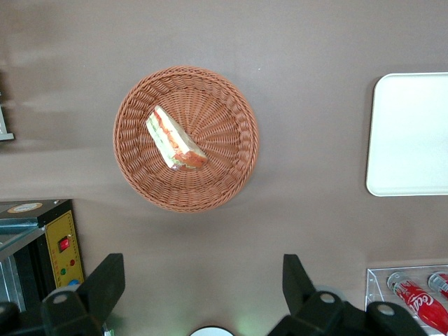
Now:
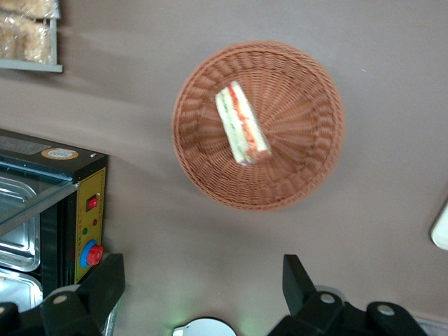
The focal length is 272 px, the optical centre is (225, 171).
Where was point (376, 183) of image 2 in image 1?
[306, 157]
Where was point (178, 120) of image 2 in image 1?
[119, 150]
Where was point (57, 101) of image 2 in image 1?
[16, 164]
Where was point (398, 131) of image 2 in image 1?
[305, 108]
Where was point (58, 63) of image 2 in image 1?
[8, 132]
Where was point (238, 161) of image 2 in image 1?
[169, 166]
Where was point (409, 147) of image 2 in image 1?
[319, 119]
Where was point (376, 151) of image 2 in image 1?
[294, 130]
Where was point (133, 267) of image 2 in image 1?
[121, 298]
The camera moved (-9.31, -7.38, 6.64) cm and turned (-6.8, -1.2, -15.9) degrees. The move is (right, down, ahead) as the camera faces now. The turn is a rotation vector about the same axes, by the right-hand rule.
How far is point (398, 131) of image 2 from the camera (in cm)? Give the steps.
In image 1: (305, 108)
Lens distortion: small
With the camera's turn undone = (305, 108) rotated by (6.8, 1.2, 15.9) degrees = (333, 99)
Parallax in x = 333 - 398 = -65 px
Pixels from centre = 333 - 225 = 108 px
Depth = (focal length * move right - pixels from centre * move ahead) / parallax = (272 * (-9.31) - 108 * 6.64) / (-65) = (-2532.32 - 717.12) / (-65) = -3249.44 / (-65) = 50.0 cm
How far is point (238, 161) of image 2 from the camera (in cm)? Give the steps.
In image 1: (169, 166)
Lens distortion: small
With the camera's turn undone = (169, 166) rotated by (6.8, 1.2, 15.9) degrees = (182, 119)
Parallax in x = 182 - 238 = -56 px
Pixels from centre = 182 - 225 = -43 px
Depth = (focal length * move right - pixels from centre * move ahead) / parallax = (272 * (-9.31) - (-43) * 6.64) / (-56) = (-2532.32 - (-285.52)) / (-56) = -2246.8 / (-56) = 40.1 cm
